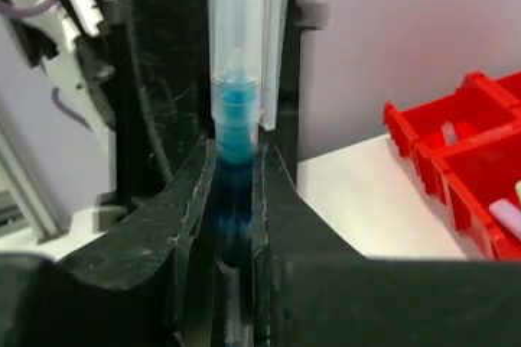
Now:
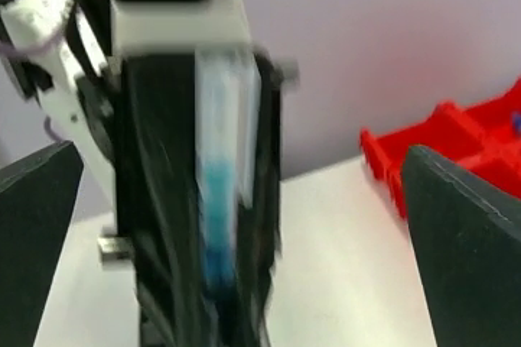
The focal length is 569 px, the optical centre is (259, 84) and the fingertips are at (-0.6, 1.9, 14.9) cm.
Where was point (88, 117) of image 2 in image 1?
[88, 81]
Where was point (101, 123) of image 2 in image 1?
[100, 86]
